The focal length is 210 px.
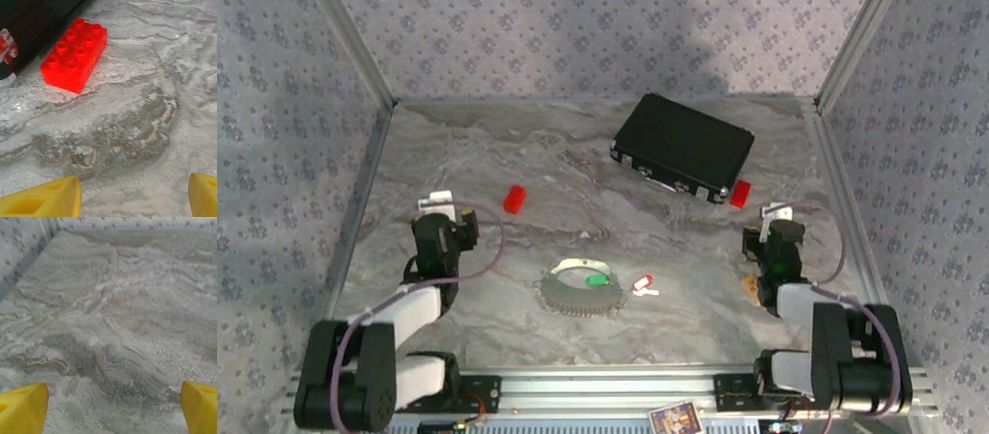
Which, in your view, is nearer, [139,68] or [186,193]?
[186,193]

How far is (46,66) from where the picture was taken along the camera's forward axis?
0.528ft

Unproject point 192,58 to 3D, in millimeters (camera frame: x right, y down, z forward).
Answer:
(83, -50, 196)

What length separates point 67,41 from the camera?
173mm

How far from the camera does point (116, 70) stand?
0.607ft

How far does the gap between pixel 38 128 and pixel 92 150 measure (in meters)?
0.043

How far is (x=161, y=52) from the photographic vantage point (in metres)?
0.198

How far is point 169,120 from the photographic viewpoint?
0.160 m

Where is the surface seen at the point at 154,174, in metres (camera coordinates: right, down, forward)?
(0.031, 0.045, 0.139)

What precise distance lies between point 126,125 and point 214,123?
0.072 metres

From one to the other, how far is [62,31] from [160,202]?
0.176 m

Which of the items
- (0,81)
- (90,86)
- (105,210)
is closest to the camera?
(105,210)

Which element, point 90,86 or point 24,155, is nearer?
point 24,155

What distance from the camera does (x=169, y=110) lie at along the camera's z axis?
0.165 m

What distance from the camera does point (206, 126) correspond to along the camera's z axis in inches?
6.21

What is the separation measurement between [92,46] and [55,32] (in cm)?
4.2

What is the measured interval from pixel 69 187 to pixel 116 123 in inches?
3.21

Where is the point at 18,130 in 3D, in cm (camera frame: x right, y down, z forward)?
(-6.4, 1.6, 15.5)

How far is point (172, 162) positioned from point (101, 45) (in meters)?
0.116

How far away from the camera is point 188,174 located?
139 mm

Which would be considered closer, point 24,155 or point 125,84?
point 24,155

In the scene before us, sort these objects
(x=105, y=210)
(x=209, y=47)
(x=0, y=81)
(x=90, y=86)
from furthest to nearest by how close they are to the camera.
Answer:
(x=209, y=47)
(x=90, y=86)
(x=0, y=81)
(x=105, y=210)

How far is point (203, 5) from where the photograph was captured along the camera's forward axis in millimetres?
243
